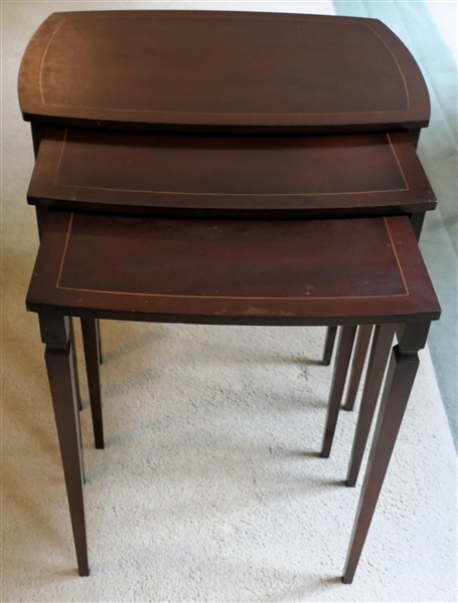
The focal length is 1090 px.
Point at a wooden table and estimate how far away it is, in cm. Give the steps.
Pixel: (224, 111)
Edge pixels: (19, 95), (427, 123)
Apparent span = √((427 - 19)² + (123 - 95)²) = 409 px
True span ≈ 52.2 cm
Distance from the camera = focal length · true span / apparent span = 1090 · 52.2 / 409 = 139.1 cm
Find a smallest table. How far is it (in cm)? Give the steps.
Pixel: (235, 295)
Edge pixels: (29, 295), (437, 314)
Apparent span = √((437 - 29)² + (314 - 295)²) = 408 px
True span ≈ 45.7 cm
Distance from the camera = focal length · true span / apparent span = 1090 · 45.7 / 408 = 122.1 cm
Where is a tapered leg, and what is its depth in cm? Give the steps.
Pixel: (67, 425)
Edge pixels: (51, 315), (86, 574)
Apparent span = √((86 - 51)² + (574 - 315)²) = 261 px
True span ≈ 31.2 cm
Distance from the camera = focal length · true span / apparent span = 1090 · 31.2 / 261 = 130.3 cm
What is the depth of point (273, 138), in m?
1.373
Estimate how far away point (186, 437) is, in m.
1.683
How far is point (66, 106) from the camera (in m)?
1.353
